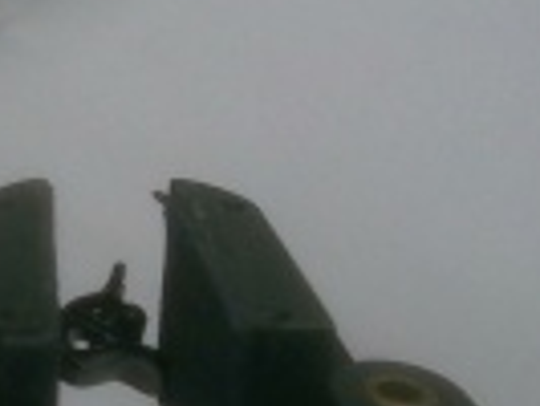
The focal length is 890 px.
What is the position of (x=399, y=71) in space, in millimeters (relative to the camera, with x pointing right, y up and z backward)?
(35, 38, -268)

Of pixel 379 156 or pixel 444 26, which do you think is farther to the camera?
pixel 444 26

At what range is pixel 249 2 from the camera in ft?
0.926

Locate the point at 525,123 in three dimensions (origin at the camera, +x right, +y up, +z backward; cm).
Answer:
(6.5, 2.1, -26.1)

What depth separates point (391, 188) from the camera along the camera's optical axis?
238mm

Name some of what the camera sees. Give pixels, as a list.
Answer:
- small dark screw (99, 318)

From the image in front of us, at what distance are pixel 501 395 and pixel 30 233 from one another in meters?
0.140

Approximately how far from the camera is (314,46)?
271mm

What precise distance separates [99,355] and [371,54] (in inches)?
7.72

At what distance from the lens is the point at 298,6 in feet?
0.928

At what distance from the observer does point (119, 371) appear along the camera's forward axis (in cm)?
9.3

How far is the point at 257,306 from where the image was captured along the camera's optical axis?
0.078 m

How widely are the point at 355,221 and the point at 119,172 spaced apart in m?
0.059

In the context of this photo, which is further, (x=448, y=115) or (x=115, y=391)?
(x=448, y=115)

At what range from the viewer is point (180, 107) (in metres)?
0.246

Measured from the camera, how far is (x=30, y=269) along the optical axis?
0.267ft

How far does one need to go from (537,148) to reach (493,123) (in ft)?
0.041

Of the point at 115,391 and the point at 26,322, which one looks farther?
the point at 115,391
